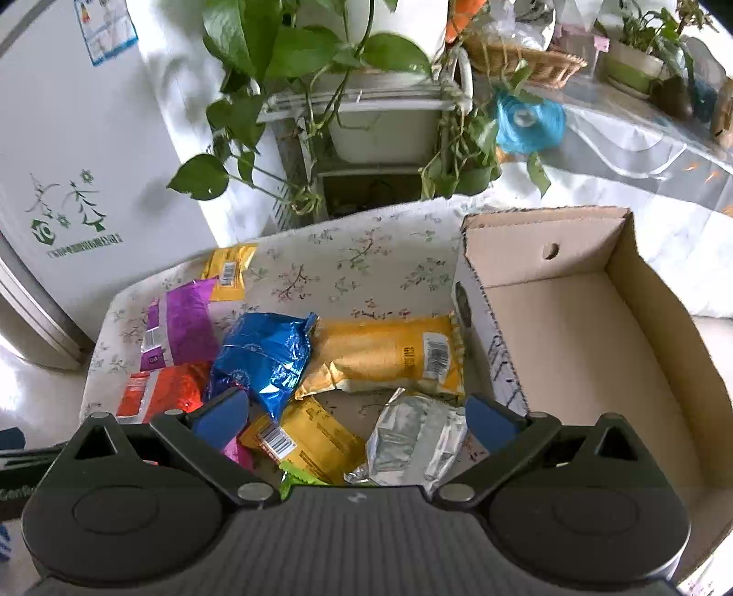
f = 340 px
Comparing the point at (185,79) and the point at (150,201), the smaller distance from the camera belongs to the point at (185,79).
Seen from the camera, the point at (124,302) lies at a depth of 35.8 cm.
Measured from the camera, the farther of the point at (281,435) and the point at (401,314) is the point at (401,314).
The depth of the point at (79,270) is 40.8 cm.
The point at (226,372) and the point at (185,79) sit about 29.6 cm from each other.
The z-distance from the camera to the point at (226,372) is 21.6 cm.
